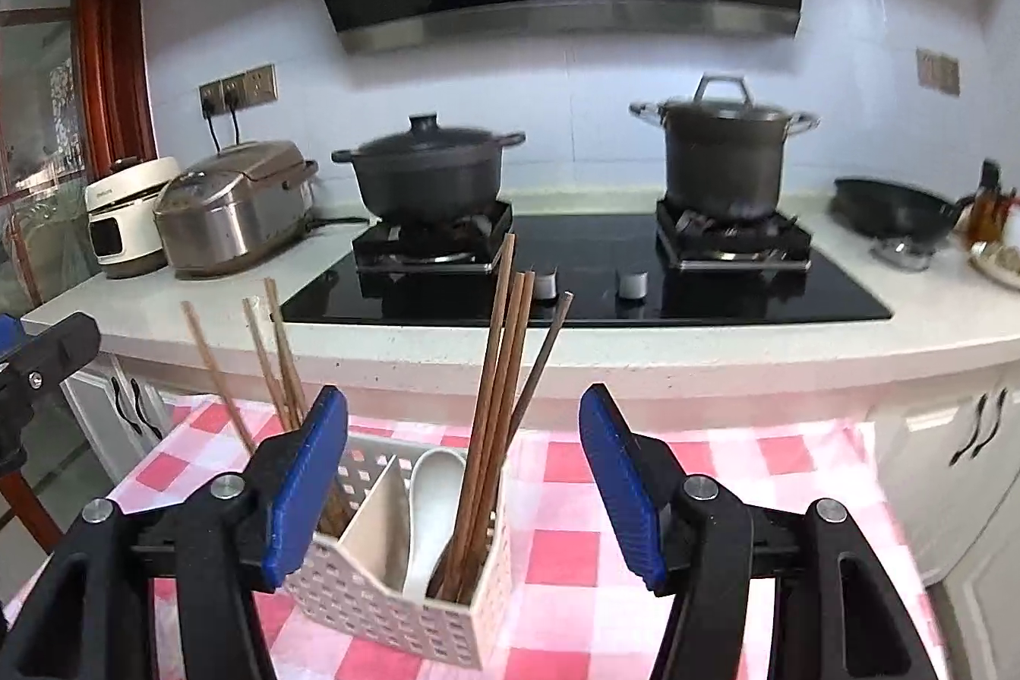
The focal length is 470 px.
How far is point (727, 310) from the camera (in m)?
0.468
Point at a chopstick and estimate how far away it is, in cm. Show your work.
Location: (566, 301)
Opposite edges: (507, 439), (569, 292)
Size in pixels = √((569 − 507)² + (439 − 292)²) = 160 px
Real size ≈ 8.6 cm
Depth = focal length × real size / size in pixels = 470 × 8.6 / 160 = 25.3 cm
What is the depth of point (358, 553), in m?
0.222
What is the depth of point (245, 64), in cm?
99.6
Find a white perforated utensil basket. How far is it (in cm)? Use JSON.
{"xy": [334, 589], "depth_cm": 22.7}
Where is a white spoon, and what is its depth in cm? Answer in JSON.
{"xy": [435, 486], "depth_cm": 25.1}
